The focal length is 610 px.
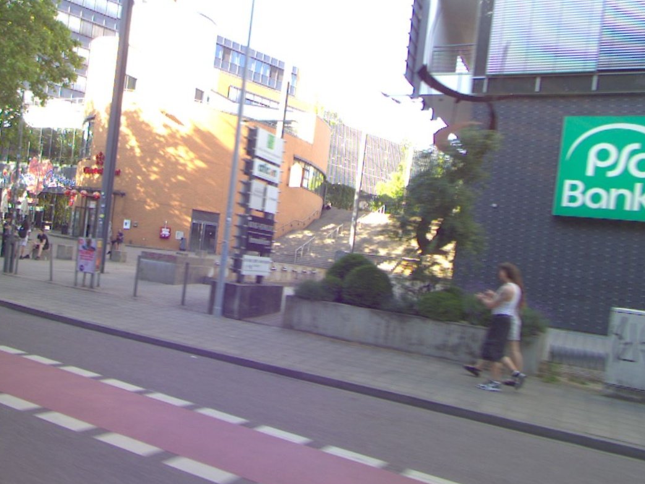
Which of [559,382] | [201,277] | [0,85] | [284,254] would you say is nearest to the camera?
[559,382]

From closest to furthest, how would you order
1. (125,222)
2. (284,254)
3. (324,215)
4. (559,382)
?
1. (559,382)
2. (125,222)
3. (284,254)
4. (324,215)

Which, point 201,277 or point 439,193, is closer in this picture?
point 439,193

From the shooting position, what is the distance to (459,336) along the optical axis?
11.1 metres

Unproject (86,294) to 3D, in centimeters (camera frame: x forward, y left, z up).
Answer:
(1410, 570, -122)

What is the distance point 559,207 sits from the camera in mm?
17630

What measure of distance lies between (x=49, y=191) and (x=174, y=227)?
18182 mm

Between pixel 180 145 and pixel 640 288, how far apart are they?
35.1 m

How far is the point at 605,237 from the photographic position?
57.3ft

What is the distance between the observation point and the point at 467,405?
8242mm

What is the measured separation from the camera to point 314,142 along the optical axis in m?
58.3

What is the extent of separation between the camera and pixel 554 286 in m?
17.8

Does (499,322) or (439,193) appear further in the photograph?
(439,193)

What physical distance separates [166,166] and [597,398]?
3953cm

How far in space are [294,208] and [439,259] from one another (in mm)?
43820

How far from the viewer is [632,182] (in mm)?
17056

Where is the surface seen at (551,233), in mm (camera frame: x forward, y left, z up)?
(17973, -6223, 224)

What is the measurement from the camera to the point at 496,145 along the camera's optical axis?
37.3 ft

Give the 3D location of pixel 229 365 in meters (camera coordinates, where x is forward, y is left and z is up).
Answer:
(9.06, 1.41, -1.79)

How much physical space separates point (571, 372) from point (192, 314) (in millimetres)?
7426

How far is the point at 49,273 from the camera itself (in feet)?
58.1

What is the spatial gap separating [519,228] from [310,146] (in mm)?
40547

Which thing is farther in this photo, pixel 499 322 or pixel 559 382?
pixel 559 382
